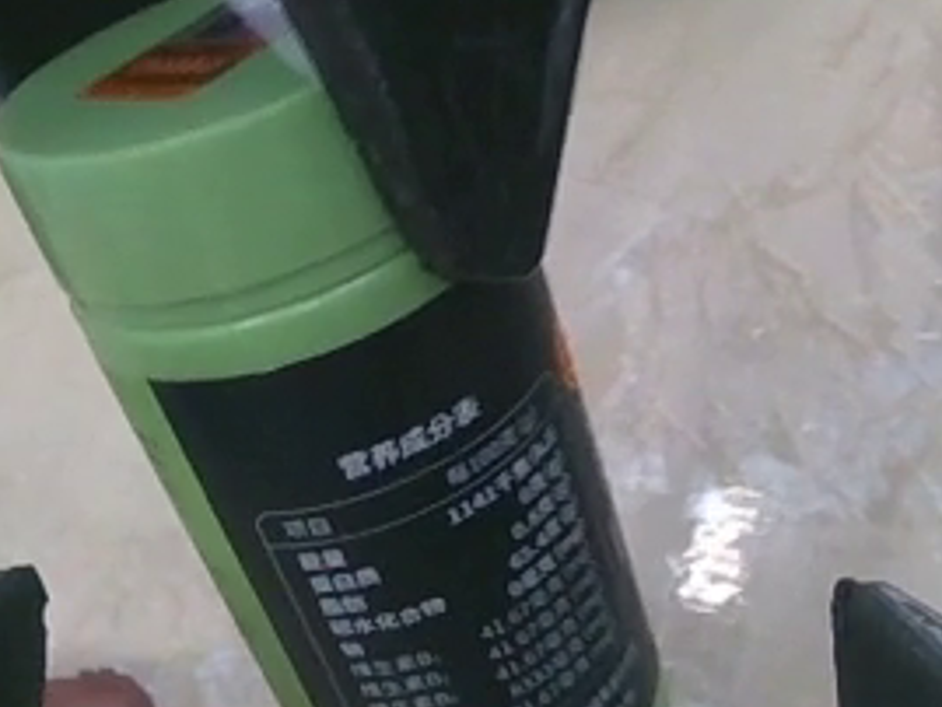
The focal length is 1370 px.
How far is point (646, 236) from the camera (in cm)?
35.0
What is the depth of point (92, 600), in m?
0.33
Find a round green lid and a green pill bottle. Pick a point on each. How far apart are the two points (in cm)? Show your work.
Round green lid: pixel (180, 159), depth: about 11.8 cm
Green pill bottle: pixel (358, 421), depth: about 13.2 cm
Offset in the image plane: about 2.7 cm
Depth offset = 13.2 - 11.8 = 1.4 cm
Total distance = sqrt(offset in the image plane^2 + depth offset^2) = sqrt(2.7^2 + 1.4^2) = 3.0 cm
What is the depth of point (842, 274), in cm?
33.3
